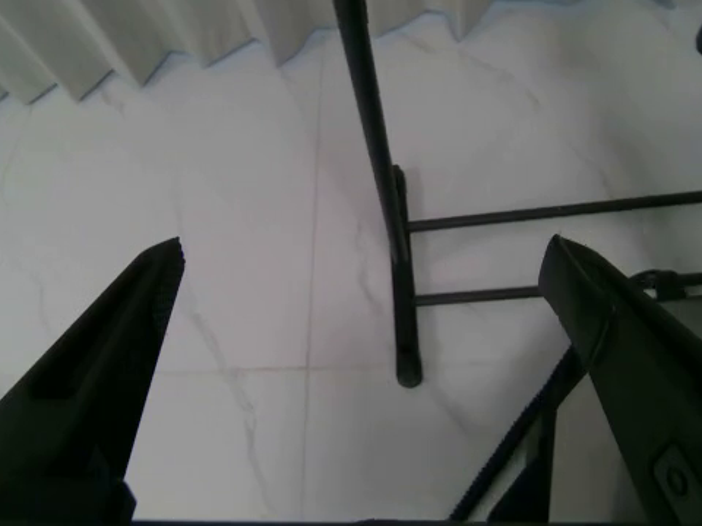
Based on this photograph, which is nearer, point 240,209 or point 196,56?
point 240,209

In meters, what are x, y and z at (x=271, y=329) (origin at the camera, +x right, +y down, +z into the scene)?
(-0.139, 0.115, 0.816)

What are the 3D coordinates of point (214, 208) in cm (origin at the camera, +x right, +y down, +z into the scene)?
(-28.0, -11.2, 95.7)

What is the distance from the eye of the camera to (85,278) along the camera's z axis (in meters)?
0.924

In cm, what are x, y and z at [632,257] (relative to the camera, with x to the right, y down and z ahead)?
(44.3, -0.8, 77.2)

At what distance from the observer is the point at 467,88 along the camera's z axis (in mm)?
992

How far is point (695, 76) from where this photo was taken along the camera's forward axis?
0.916 metres

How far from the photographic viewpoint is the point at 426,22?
109.4 centimetres

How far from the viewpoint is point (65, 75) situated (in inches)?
43.93

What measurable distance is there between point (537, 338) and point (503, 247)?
16.2 centimetres

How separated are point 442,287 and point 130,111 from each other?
2.844 feet

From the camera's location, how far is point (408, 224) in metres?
0.855

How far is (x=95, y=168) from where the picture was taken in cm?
106.2

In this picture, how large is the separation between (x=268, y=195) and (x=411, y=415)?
0.504 metres

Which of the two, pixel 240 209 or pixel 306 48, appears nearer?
pixel 240 209

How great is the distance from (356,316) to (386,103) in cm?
47.5

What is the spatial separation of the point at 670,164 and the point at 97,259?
108.3 cm

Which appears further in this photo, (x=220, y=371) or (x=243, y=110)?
(x=243, y=110)

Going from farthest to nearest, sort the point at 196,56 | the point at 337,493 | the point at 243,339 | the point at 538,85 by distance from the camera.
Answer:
the point at 196,56 > the point at 538,85 > the point at 243,339 > the point at 337,493

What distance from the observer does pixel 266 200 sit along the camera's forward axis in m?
0.944

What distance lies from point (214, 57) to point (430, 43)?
516 millimetres

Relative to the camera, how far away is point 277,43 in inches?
42.06

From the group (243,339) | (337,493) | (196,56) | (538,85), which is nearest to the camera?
(337,493)
